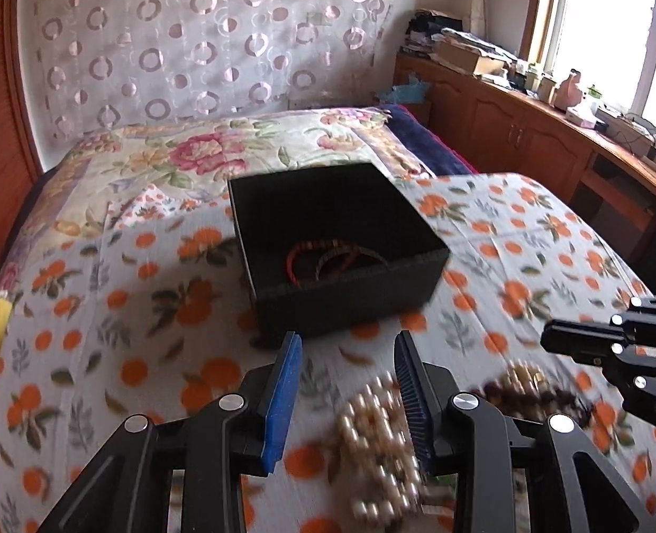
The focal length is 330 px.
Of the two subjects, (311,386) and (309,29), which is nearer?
(311,386)

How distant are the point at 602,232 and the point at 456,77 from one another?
115.9cm

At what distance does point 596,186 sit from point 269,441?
141.9cm

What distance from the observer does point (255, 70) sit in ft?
5.57

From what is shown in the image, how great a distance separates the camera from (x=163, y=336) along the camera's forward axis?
0.21m

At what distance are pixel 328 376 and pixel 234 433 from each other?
130 mm

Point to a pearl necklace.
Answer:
(377, 438)

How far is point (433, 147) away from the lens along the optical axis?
1115mm

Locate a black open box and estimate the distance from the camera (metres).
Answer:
(350, 291), 0.187 metres

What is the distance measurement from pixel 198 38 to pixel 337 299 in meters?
1.97

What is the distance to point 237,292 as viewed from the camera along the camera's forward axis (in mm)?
239

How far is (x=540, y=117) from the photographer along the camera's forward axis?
1094mm

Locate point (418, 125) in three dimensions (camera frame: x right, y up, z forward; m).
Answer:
(0.371, 0.592, 1.233)

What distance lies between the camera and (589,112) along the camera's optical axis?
1003 mm

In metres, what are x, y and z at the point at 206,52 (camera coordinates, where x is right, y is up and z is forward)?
(-0.734, 1.241, 1.506)

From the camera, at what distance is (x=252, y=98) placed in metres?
1.82

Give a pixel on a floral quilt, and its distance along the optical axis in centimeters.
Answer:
[202,153], 98.3 centimeters

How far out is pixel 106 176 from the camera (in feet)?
2.72

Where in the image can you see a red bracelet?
(306,256)

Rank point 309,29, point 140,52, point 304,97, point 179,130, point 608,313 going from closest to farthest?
point 608,313
point 179,130
point 140,52
point 309,29
point 304,97

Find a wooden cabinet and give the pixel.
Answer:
[535,132]
